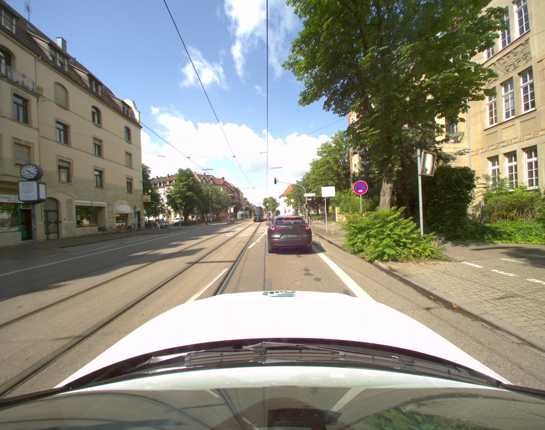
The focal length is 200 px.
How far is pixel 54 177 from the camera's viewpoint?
17694 mm

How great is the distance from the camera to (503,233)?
26.5 feet

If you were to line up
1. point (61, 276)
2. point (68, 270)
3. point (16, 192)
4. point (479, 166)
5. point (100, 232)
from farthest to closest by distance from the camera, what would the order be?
point (100, 232), point (16, 192), point (479, 166), point (68, 270), point (61, 276)

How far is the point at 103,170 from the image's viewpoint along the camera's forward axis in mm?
23084

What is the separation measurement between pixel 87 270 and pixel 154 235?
57.4 feet

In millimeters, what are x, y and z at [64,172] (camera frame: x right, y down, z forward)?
(-21583, -4137, 20773)

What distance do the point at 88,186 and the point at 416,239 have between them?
28252mm

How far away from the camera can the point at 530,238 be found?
7652 millimetres

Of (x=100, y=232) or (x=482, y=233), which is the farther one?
(x=100, y=232)

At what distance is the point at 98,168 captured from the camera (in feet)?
73.7

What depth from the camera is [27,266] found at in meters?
8.24

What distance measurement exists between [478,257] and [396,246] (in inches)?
81.0

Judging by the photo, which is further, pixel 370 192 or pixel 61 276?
pixel 370 192

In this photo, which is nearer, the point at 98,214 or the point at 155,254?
the point at 155,254

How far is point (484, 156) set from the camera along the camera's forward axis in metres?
12.8

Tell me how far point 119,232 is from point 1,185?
12221 millimetres

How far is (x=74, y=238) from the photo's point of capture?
18447 mm

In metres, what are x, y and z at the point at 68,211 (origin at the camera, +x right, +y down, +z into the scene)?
(-19.03, -0.18, 18.66)

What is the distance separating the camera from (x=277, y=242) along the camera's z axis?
25.5 ft

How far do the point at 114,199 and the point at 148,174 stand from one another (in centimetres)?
2386

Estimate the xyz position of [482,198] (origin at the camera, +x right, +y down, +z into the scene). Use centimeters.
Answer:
(1318, -97, 1304)

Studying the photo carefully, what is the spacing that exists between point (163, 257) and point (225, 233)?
419 inches

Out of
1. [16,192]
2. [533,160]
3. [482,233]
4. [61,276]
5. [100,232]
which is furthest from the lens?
[100,232]
